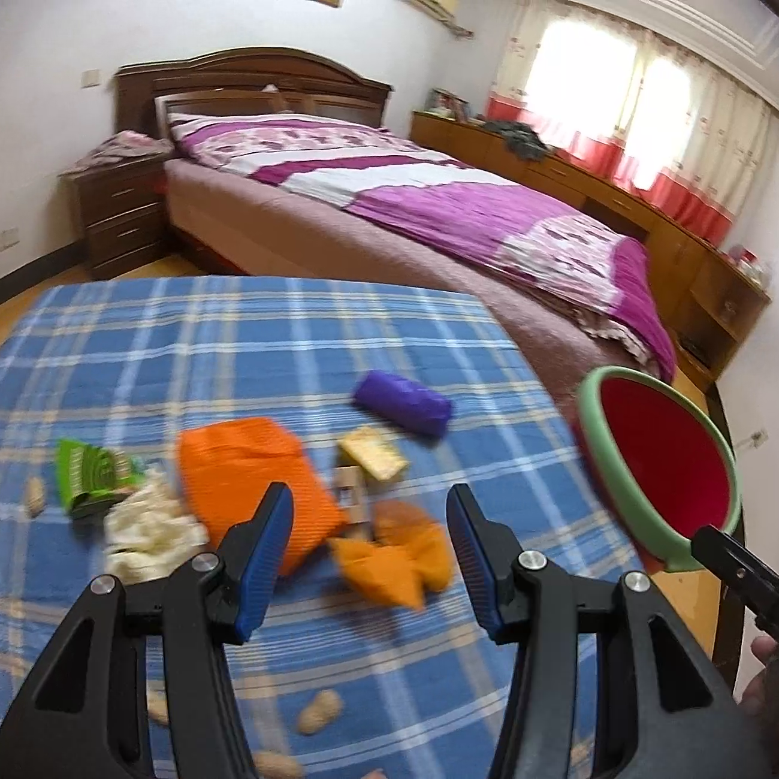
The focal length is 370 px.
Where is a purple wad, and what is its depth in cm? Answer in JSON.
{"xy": [403, 401], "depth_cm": 26.9}
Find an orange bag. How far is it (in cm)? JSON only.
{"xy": [227, 461], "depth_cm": 17.4}
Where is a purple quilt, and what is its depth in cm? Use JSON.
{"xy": [553, 255], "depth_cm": 73.2}
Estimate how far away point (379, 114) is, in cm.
227.4
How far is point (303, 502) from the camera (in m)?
0.175
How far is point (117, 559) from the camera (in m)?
0.129
